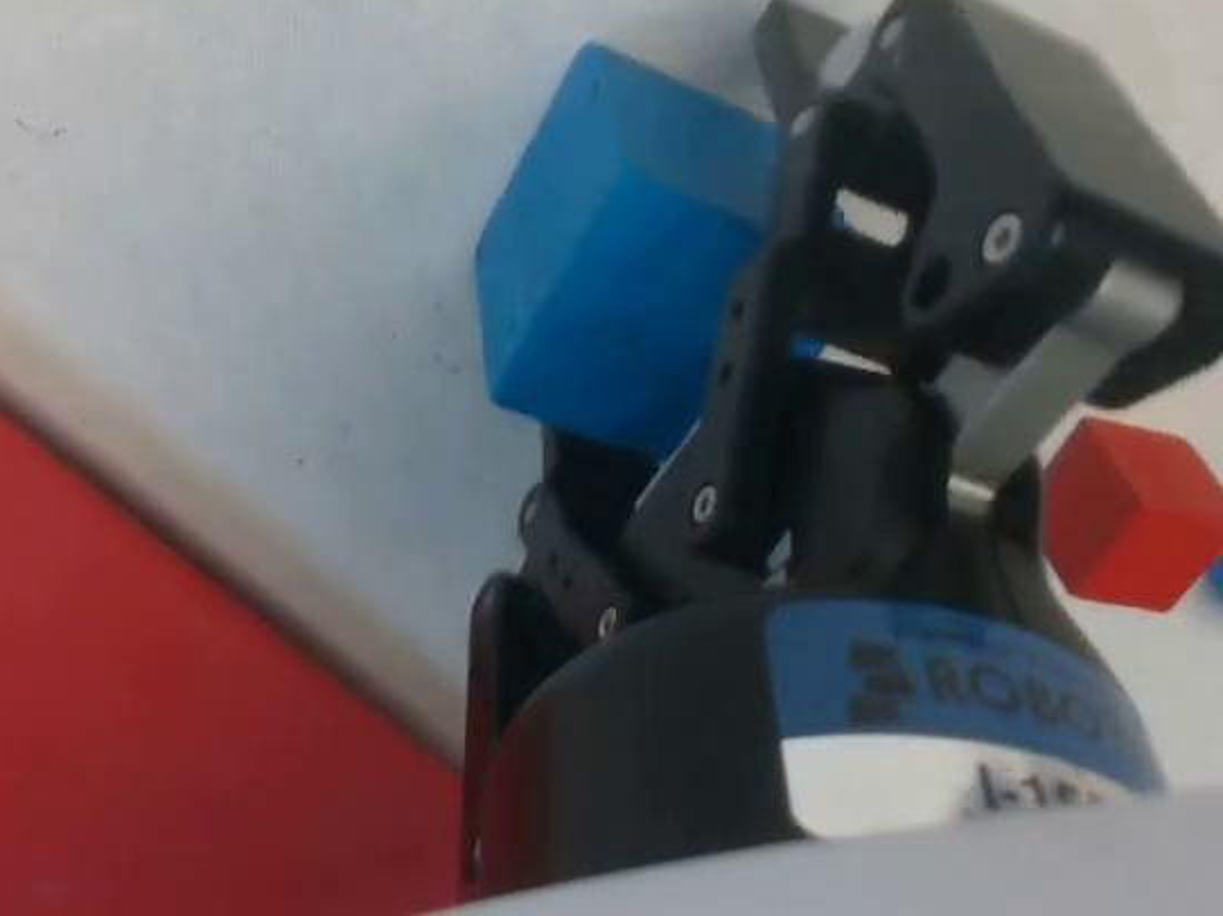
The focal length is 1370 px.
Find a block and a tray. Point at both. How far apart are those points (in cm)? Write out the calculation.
Block: at (614, 260), depth ≈ 21.3 cm
Tray: at (7, 646), depth ≈ 32.6 cm
Gap in the image plane ≈ 15.6 cm
Depth gap = 32.6 − 21.3 = 11.3 cm
Distance = √(gap in the image plane² + depth gap²) = √(15.6² + 11.3²) = 19.3 cm
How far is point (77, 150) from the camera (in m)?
0.25
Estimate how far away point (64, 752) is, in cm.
35.2
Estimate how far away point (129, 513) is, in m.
0.30
